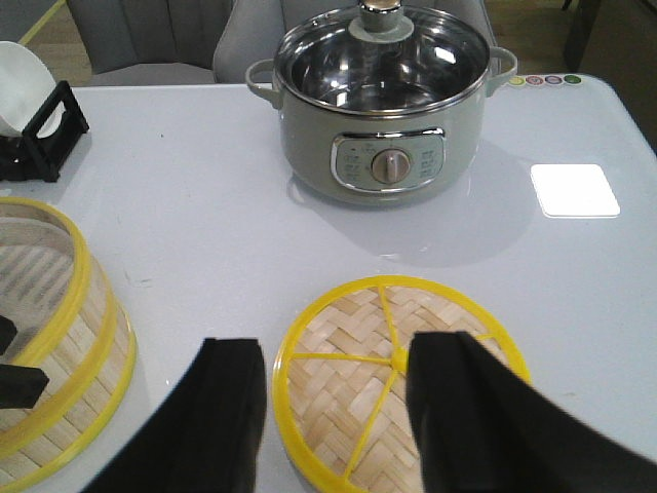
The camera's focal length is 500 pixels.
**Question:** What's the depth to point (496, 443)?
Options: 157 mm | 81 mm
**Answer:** 81 mm

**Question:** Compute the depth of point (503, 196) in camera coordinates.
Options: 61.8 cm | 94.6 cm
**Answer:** 61.8 cm

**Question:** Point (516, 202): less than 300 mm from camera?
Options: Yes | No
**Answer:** No

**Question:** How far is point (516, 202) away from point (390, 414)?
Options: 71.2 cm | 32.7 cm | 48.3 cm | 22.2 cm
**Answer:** 32.7 cm

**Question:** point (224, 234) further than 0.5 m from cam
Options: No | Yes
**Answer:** Yes

